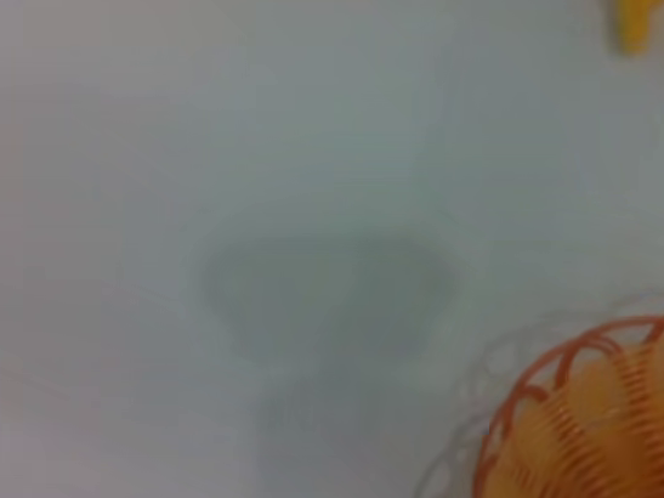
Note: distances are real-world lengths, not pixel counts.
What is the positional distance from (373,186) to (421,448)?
0.13 metres

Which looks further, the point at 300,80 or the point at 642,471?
the point at 300,80

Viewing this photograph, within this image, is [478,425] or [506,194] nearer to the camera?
[478,425]

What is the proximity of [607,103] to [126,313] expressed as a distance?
0.26 meters

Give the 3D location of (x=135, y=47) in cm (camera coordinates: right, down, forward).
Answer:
(-11.3, -11.5, 42.9)

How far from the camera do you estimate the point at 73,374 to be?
0.33 m

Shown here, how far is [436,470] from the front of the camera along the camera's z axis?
299mm

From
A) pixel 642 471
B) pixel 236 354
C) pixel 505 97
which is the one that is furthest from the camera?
pixel 505 97

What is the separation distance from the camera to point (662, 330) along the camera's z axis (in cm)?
31.1

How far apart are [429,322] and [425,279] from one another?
0.84 inches

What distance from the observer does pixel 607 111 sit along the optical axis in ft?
1.23

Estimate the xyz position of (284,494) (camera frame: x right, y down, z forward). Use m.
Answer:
(-0.019, 0.100, 0.299)

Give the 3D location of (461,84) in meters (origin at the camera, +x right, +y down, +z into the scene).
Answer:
(0.068, -0.087, 0.393)

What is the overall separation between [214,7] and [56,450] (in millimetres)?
262

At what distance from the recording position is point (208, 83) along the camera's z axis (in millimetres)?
411

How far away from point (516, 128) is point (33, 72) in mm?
271

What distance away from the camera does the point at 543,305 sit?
0.33 meters

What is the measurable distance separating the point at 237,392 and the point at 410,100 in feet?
0.58

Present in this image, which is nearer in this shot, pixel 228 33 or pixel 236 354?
pixel 236 354

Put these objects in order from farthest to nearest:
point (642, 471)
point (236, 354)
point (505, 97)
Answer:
point (505, 97) > point (236, 354) > point (642, 471)

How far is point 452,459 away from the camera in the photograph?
300mm

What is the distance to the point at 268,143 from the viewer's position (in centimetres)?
38.7

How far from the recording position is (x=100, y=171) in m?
0.39
